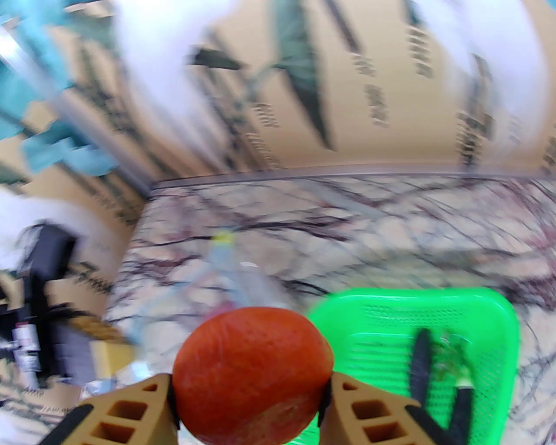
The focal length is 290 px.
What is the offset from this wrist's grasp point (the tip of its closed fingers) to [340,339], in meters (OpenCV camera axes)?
(0.114, 0.099, 0.255)

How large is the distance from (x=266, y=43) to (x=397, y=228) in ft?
1.10

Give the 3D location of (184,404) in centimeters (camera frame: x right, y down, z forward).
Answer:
(-2.1, 5.6, 7.7)

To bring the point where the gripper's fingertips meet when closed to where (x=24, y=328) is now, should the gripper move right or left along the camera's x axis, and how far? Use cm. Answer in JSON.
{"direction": "left", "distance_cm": 18.1}

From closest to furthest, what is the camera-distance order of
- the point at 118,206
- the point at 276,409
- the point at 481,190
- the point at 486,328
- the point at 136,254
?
the point at 276,409 < the point at 486,328 < the point at 481,190 < the point at 136,254 < the point at 118,206

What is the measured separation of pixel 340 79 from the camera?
0.37m

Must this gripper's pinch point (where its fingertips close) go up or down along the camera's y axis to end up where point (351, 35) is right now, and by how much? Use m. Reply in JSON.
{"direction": "up", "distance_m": 0.291}

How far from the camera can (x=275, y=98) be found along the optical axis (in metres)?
0.44

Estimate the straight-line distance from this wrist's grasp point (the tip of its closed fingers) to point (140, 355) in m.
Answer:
0.17

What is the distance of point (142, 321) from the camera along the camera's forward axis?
0.55 m

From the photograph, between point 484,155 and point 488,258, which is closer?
point 488,258

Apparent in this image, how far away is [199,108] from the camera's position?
0.50 metres

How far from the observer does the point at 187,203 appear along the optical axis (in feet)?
2.18

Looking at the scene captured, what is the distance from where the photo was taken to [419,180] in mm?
428

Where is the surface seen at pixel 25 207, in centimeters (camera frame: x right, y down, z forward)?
(-50.4, -3.9, 49.8)

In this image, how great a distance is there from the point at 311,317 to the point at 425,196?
0.28 meters

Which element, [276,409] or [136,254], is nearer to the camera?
[276,409]

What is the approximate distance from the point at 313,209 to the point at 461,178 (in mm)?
277

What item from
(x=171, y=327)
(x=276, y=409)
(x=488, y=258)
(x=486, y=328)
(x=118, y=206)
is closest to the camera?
(x=276, y=409)

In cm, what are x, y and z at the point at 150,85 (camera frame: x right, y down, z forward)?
(-18.4, -25.7, 46.9)

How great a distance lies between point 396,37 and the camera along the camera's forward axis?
10.68 inches

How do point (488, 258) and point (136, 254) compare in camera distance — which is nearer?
point (488, 258)

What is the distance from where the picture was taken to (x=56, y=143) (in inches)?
21.93

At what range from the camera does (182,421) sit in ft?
0.26

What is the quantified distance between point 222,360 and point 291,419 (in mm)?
32

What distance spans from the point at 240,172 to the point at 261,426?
0.60 m

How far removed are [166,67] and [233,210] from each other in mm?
305
